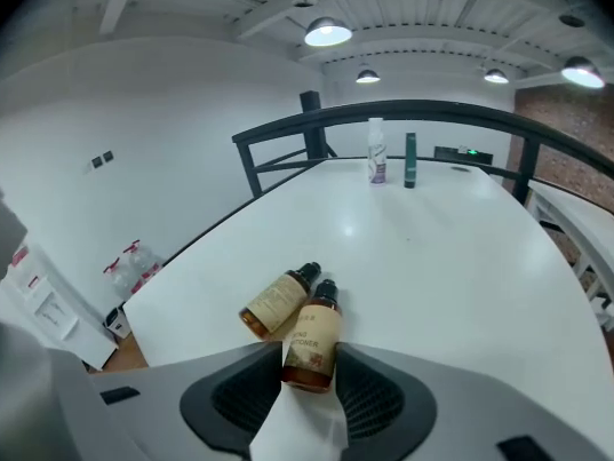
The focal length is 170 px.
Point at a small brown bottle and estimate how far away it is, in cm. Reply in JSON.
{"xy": [308, 370], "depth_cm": 9.3}
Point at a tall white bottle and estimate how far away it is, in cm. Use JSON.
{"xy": [376, 142], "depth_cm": 29.5}
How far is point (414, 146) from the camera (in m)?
0.276
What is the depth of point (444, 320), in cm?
11.3
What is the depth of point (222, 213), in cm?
229.3
